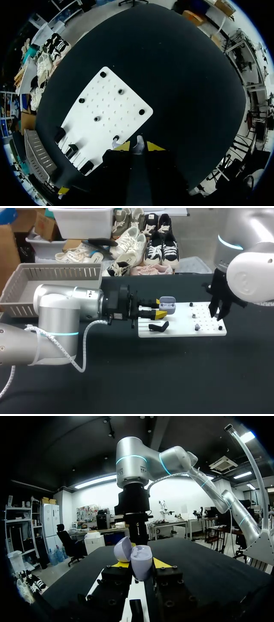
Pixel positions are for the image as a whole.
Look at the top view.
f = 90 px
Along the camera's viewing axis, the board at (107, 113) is 0.19 meters out.
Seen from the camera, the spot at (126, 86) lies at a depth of 0.19 meters.
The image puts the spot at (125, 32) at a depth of 0.20 meters.
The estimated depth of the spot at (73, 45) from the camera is 0.20 meters.
